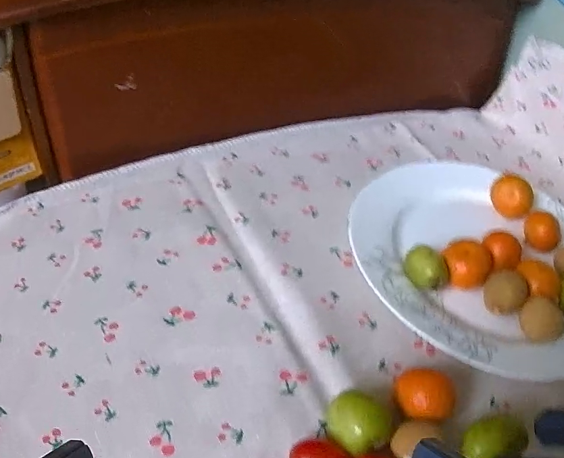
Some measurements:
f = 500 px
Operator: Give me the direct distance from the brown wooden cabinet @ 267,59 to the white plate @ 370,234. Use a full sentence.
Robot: The distance from the brown wooden cabinet @ 267,59 to the white plate @ 370,234 is 16.7 cm.
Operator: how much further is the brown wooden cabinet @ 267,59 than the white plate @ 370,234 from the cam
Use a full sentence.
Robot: Measured from the camera, the brown wooden cabinet @ 267,59 sits behind the white plate @ 370,234 by 6.1 cm.
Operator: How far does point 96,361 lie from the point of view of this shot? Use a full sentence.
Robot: The distance between the camera and point 96,361 comes out to 25.4 cm.
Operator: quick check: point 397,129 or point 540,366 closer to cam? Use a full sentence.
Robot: Of the two, point 397,129 and point 540,366, the one nearest the camera is point 540,366.
